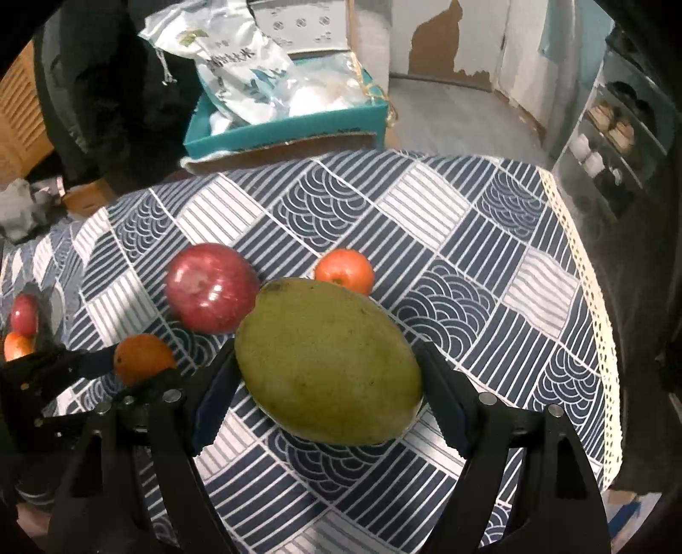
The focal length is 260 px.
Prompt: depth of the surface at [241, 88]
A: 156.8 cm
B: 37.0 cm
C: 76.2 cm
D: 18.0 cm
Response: B

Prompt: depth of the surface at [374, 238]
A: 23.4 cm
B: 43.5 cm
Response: A

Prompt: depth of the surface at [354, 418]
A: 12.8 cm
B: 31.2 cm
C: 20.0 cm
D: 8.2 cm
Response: D

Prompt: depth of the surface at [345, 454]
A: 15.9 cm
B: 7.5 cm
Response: A

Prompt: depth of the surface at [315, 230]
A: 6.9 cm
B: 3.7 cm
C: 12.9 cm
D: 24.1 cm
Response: D

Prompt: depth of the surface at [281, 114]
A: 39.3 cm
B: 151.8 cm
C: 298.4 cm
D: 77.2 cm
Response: A

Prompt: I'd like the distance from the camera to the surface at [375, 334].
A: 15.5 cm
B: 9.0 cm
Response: B

